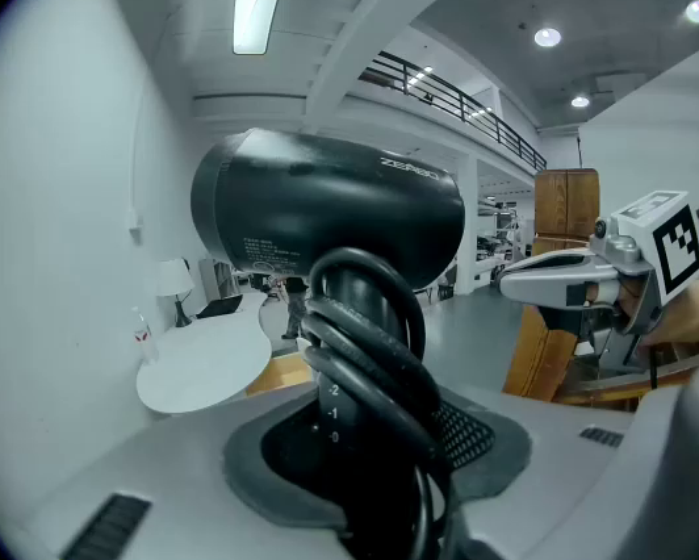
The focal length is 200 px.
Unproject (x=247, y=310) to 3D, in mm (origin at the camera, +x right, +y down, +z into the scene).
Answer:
(-600, 177, 1114)

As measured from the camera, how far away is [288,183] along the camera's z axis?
3.52 inches

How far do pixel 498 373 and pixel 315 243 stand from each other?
6.729 ft

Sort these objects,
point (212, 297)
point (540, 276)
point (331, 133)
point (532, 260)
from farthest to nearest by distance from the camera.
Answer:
1. point (331, 133)
2. point (212, 297)
3. point (532, 260)
4. point (540, 276)

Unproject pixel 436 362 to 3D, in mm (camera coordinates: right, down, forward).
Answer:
(807, 775, 1661)

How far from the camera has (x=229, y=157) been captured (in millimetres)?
89

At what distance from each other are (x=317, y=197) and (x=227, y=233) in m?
0.05

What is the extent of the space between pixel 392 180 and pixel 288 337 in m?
2.89

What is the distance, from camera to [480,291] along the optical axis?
353.5 centimetres

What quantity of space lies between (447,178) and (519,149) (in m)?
5.91

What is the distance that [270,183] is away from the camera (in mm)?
88

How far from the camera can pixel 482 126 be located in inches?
107.37

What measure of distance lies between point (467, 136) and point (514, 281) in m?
3.52

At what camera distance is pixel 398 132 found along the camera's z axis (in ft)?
6.82

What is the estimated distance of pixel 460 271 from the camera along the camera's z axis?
3160mm

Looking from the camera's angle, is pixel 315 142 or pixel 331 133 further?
pixel 331 133

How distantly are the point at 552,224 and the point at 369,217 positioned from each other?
50.1 cm

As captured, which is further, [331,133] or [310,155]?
[331,133]

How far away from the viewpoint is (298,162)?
9.1cm

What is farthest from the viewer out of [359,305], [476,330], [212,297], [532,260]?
[476,330]

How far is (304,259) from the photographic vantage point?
0.10 m

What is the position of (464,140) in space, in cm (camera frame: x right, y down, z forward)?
(170.2, -219.6, 240.3)
